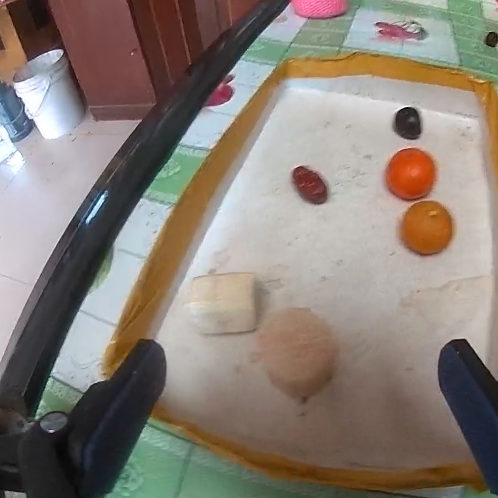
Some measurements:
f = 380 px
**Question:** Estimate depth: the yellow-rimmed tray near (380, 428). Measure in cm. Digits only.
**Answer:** 16.4

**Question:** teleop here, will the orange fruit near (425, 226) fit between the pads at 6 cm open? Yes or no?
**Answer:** Yes.

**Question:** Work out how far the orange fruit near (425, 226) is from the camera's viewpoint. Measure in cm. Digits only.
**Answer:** 20.8

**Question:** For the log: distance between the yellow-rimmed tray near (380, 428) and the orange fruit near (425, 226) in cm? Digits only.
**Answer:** 11.2

